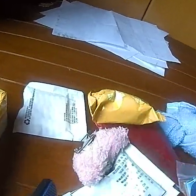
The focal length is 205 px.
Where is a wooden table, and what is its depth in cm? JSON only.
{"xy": [21, 56], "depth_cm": 26.8}
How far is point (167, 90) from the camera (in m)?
0.359
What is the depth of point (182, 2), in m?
0.519
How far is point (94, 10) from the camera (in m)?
0.493
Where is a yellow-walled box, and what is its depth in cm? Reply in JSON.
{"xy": [1, 109], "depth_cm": 15.4}
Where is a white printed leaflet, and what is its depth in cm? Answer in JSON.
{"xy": [134, 189], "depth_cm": 16.8}
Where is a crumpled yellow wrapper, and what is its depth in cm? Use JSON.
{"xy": [121, 106], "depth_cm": 20.2}
